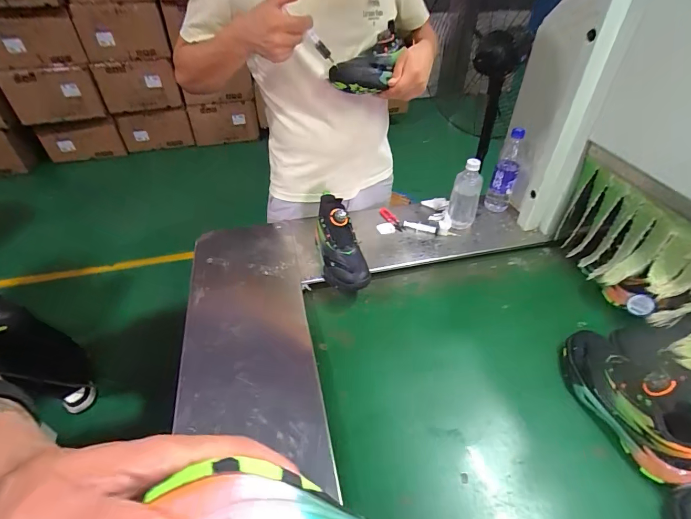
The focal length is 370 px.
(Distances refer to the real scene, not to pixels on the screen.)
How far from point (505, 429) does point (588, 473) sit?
0.13 m

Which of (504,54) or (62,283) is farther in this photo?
(62,283)

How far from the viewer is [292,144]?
2.793ft

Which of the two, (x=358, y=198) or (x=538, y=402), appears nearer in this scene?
(x=538, y=402)

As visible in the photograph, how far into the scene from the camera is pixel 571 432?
1.964 ft

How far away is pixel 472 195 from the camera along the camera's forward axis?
86.6cm

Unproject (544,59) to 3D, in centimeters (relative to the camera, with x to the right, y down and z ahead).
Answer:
(46.2, -46.4, 83.5)

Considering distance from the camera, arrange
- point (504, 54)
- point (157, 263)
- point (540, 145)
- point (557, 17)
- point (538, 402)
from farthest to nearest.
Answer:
point (157, 263) → point (504, 54) → point (540, 145) → point (557, 17) → point (538, 402)

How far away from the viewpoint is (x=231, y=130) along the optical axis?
2.59 m

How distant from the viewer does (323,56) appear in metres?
0.71

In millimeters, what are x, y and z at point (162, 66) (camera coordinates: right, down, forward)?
(-1192, -1260, 2436)

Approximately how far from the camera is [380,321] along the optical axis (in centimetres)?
76.6

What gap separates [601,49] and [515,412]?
2.253 feet

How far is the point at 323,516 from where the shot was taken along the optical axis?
0.594 ft

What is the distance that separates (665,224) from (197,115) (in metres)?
2.69

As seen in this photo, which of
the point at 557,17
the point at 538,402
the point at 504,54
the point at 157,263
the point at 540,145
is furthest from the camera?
the point at 157,263

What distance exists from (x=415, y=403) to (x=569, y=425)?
0.837 feet

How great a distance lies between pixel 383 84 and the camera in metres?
0.73

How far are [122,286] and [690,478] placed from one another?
218.4 cm

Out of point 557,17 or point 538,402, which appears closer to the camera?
point 538,402

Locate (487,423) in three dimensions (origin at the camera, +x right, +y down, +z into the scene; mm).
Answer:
(237, 274, 611)

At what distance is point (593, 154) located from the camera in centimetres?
75.0

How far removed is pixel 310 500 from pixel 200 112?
9.248ft
